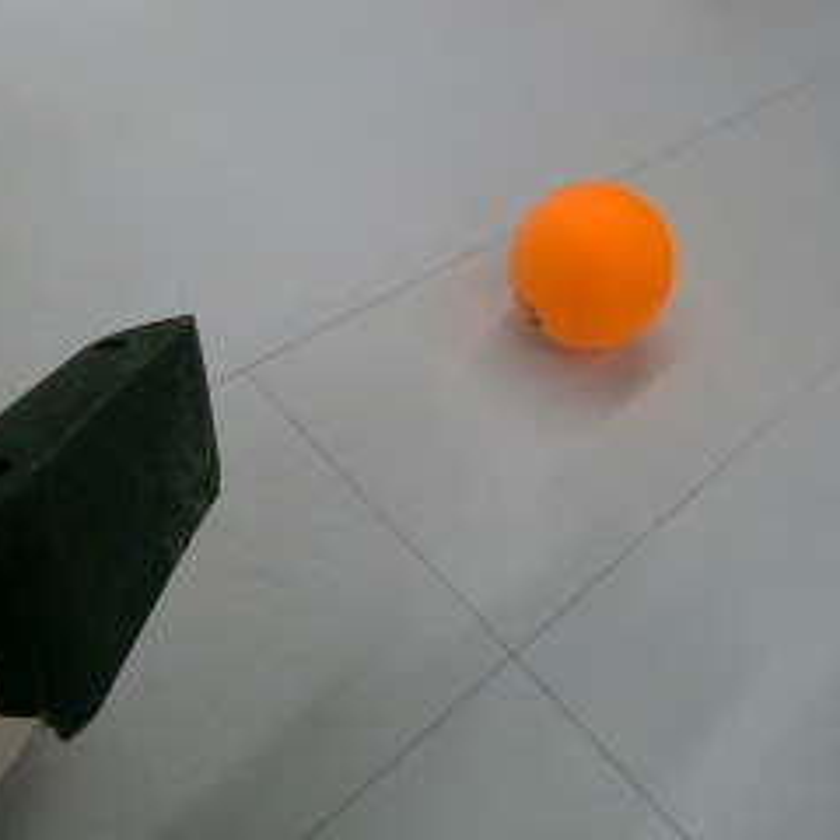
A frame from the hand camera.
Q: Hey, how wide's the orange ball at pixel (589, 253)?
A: 3.7 centimetres
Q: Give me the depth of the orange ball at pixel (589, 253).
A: 16.9 centimetres
